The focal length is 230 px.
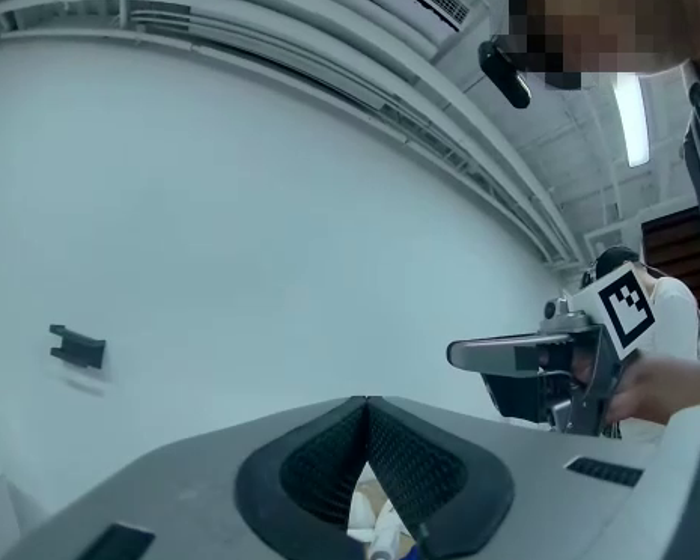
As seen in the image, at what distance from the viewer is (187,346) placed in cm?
62.6

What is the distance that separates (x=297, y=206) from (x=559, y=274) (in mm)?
3708

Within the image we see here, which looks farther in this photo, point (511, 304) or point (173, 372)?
point (511, 304)

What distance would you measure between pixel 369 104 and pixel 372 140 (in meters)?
0.227

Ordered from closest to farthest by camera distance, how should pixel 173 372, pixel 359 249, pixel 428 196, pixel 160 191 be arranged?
1. pixel 173 372
2. pixel 160 191
3. pixel 359 249
4. pixel 428 196

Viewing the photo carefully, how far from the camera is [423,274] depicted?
120.0cm

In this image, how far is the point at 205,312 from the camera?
2.217 ft

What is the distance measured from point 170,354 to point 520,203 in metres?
2.379

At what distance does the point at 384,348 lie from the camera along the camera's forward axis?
979mm

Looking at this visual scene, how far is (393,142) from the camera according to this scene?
134.2 cm

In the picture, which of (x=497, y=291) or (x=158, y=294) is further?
(x=497, y=291)

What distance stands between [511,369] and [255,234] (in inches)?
33.63

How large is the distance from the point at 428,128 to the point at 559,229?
5.732 feet

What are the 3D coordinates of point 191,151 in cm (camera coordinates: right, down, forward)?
(-62.9, -51.2, 73.9)

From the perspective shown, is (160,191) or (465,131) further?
(465,131)

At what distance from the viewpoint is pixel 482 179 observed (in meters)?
1.585

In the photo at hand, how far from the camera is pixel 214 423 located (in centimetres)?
60.2

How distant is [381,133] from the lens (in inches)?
51.30

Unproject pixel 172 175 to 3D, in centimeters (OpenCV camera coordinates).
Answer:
(-66.3, -39.2, 69.1)

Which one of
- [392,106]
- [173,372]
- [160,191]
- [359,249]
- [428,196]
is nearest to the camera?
[173,372]

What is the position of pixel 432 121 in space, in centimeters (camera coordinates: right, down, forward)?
(46.6, -91.7, 111.1)

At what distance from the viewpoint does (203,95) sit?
79.3cm

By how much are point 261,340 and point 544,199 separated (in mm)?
2192
